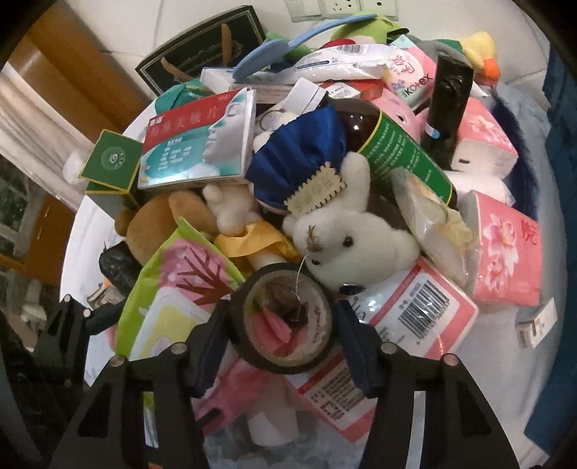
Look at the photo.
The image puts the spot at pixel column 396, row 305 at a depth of 112 mm.
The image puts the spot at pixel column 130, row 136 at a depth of 507 mm.
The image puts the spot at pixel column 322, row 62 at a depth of 154 mm.
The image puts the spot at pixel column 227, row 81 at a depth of 143 mm.
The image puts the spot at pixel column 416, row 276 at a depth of 112 mm.
